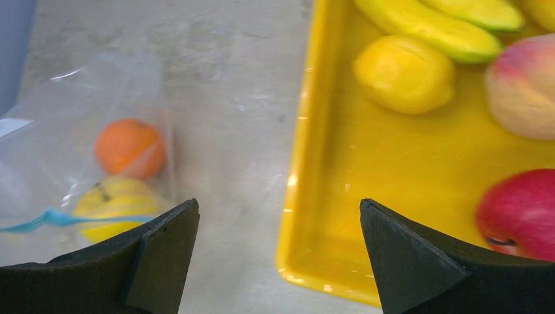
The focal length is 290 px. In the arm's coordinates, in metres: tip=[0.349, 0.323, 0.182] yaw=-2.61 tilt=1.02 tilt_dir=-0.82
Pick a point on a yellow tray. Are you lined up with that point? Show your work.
Yellow tray: pixel (421, 163)
Where the gripper would land if lowered straight down: (331, 210)
Error right in the picture: about 0.089 m
Error up in the picture: about 0.045 m
Picture right, in the arm's axes = (cos(yaw), sin(yaw)) = (cos(-2.61), sin(-2.61)) = (-0.862, -0.507)
Picture up, in the arm's axes = (-sin(yaw), cos(yaw)) = (0.507, -0.862)
Move = error right * picture right + error up * picture up = 0.089 * (-0.862, -0.507) + 0.045 * (0.507, -0.862) = (-0.054, -0.084) m
New position = tip + move = (0.349, 0.323) + (-0.054, -0.084) = (0.295, 0.239) m
Length of the move = sqrt((-0.054)^2 + (-0.084)^2) = 0.100 m
Lined up (within 0.02 m)? 0.100 >= 0.02, so no
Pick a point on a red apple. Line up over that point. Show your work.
Red apple: pixel (515, 217)
Where the gripper would land if lowered straight down: (331, 210)
Error right in the picture: about 0.136 m
Error up in the picture: about -0.005 m
Picture right, in the arm's axes = (cos(yaw), sin(yaw)) = (cos(-2.61), sin(-2.61)) = (-0.862, -0.507)
Picture up, in the arm's axes = (-sin(yaw), cos(yaw)) = (0.507, -0.862)
Move = error right * picture right + error up * picture up = 0.136 * (-0.862, -0.507) + (-0.005) * (0.507, -0.862) = (-0.120, -0.065) m
New position = tip + move = (0.349, 0.323) + (-0.120, -0.065) = (0.229, 0.258) m
Length of the move = sqrt((-0.120)^2 + (-0.065)^2) = 0.136 m
Already lined up (within 0.02 m)? 0.136 >= 0.02, so no
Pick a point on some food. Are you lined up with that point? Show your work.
Food: pixel (403, 71)
Where the gripper would land if lowered straight down: (331, 210)
Error right in the picture: about 0.074 m
Error up in the picture: about 0.112 m
Picture right, in the arm's axes = (cos(yaw), sin(yaw)) = (cos(-2.61), sin(-2.61)) = (-0.862, -0.507)
Picture up, in the arm's axes = (-sin(yaw), cos(yaw)) = (0.507, -0.862)
Move = error right * picture right + error up * picture up = 0.074 * (-0.862, -0.507) + 0.112 * (0.507, -0.862) = (-0.007, -0.134) m
New position = tip + move = (0.349, 0.323) + (-0.007, -0.134) = (0.342, 0.189) m
Length of the move = sqrt((-0.007)^2 + (-0.134)^2) = 0.134 m
Lined up (within 0.02 m)? 0.134 >= 0.02, so no
